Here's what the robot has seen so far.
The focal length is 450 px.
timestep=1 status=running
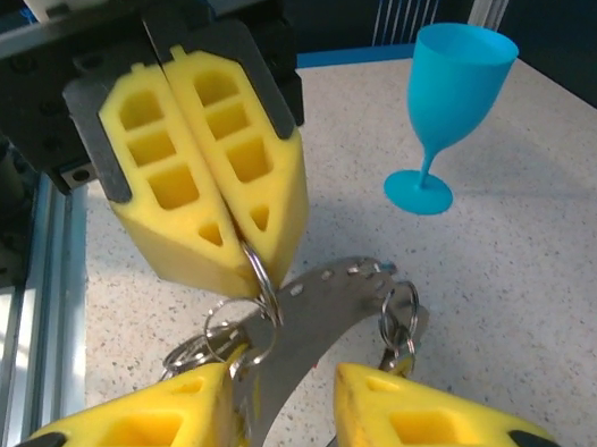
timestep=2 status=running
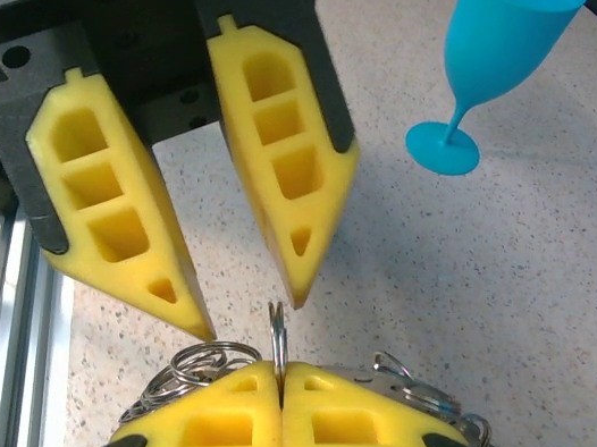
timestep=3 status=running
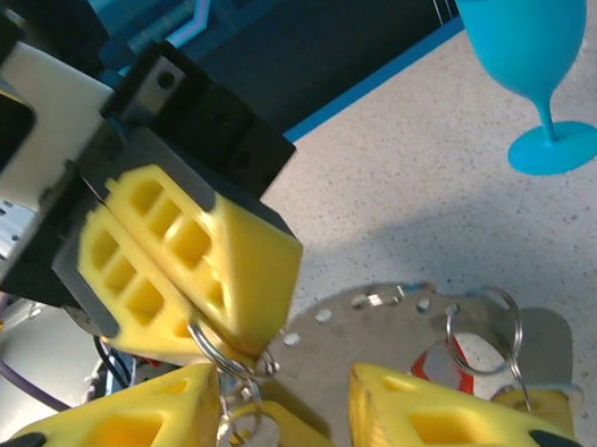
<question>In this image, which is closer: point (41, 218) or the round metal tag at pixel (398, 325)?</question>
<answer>The nearer one is the round metal tag at pixel (398, 325).</answer>
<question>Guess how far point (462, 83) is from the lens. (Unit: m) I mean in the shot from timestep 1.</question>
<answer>0.361 metres from the camera.</answer>
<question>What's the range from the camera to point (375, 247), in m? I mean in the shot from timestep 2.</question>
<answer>Around 0.369 metres.</answer>
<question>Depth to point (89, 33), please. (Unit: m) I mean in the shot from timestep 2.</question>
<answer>Roughly 0.106 metres from the viewpoint.</answer>
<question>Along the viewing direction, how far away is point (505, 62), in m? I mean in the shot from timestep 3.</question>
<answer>Estimated at 0.338 metres.</answer>
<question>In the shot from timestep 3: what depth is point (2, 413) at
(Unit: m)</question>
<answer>I'd say 0.554 metres.</answer>
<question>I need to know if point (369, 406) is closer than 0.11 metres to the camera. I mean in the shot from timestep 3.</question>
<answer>yes</answer>
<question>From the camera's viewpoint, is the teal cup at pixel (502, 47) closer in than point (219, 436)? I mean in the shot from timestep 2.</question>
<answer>no</answer>
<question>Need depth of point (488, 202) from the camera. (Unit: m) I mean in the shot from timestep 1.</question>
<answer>About 0.489 metres.</answer>
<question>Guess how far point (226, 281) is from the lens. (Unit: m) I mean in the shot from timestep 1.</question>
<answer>Roughly 0.106 metres from the viewpoint.</answer>
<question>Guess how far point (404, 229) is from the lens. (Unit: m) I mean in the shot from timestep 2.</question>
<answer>I'd estimate 0.385 metres.</answer>
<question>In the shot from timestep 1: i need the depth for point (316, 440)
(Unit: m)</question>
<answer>Approximately 0.295 metres.</answer>
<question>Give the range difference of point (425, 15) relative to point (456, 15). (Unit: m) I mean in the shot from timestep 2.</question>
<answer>by 0.271 metres</answer>
